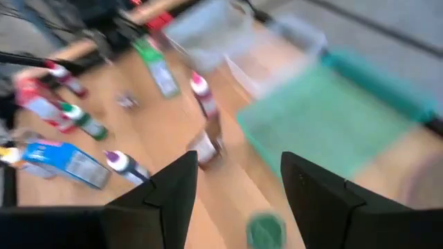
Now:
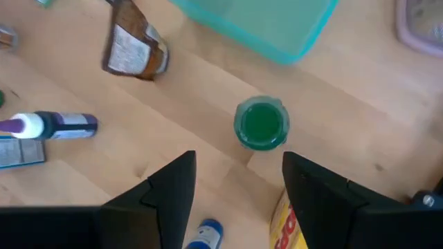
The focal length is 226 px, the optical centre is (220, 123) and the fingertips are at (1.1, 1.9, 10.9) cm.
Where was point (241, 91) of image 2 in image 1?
[260, 204]
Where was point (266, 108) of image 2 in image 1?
[272, 219]
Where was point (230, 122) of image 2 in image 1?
[243, 226]
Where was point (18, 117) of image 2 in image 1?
[117, 153]
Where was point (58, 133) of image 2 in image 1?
[129, 174]
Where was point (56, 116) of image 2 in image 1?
[135, 163]
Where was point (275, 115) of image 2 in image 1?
[278, 228]
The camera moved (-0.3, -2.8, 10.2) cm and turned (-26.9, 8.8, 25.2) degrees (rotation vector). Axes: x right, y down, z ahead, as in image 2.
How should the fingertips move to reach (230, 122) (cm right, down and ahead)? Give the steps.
In image 1: (243, 226)
Lens distortion: small
Without the rotation = (243, 226) rotated by (26.9, -8.8, -25.2) degrees = (224, 106)
Disparity in y = 106 - 122 = -16 px
Pixels from centre = 106 - 123 = -17 px
Depth = (focal length * move down - pixels from centre * move ahead) / disparity = (226 * (-2.8) - (-17) * 10.2) / (-16) = (-632.8 - (-173.4)) / (-16) = -459.4 / (-16) = 28.7 cm
Right of the camera = (x - centre x) * depth / focal length = (230 - 220) * 28.7 / 226 = 1.3 cm
Down from the camera = (y - centre y) * depth / focal length = (122 - 123) * 28.7 / 226 = -0.1 cm
From the fingertips = (right, down, depth) - fingertips = (1.3, -0.1, 28.7) - (1.1, 1.9, 10.9) = (0.2, -2.0, 17.8) cm
Would the fingertips close on that exact spot? no
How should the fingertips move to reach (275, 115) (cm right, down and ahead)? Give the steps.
In image 1: (278, 228)
Lens distortion: small
Without the rotation = (278, 228) rotated by (26.9, -8.8, -25.2) degrees = (253, 93)
Disparity in x = 253 - 275 = -22 px
Pixels from centre = 253 - 220 = 33 px
Depth = (focal length * move right - pixels from centre * move ahead) / disparity = (226 * (-0.3) - 33 * 10.2) / (-22) = (-67.8 - 336.6) / (-22) = -404.4 / (-22) = 18.4 cm
Right of the camera = (x - centre x) * depth / focal length = (275 - 220) * 18.4 / 226 = 4.5 cm
Down from the camera = (y - centre y) * depth / focal length = (115 - 123) * 18.4 / 226 = -0.7 cm
From the fingertips = (right, down, depth) - fingertips = (4.5, -0.7, 18.4) - (1.1, 1.9, 10.9) = (3.4, -2.6, 7.5) cm
Would the fingertips close on that exact spot? no
